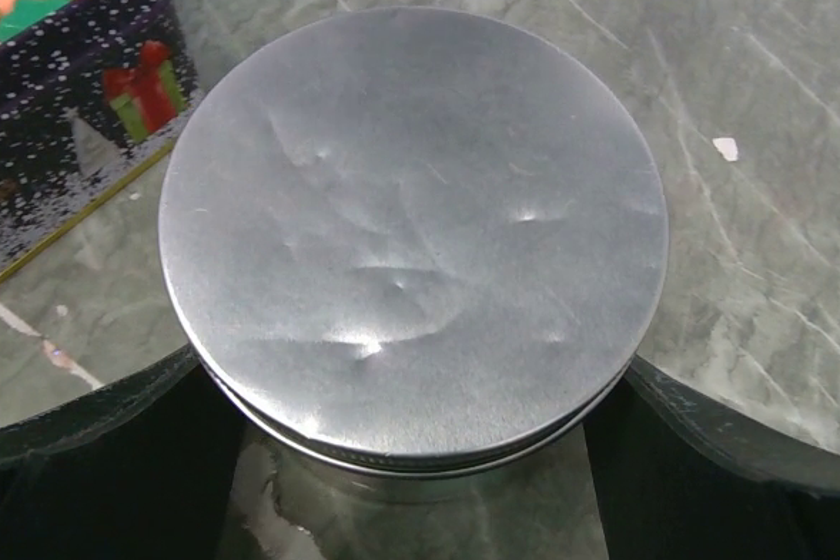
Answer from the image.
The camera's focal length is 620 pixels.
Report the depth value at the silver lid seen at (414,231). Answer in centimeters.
Somewhere near 9.5 centimeters.

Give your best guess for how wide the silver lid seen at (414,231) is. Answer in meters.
Approximately 0.078 meters.

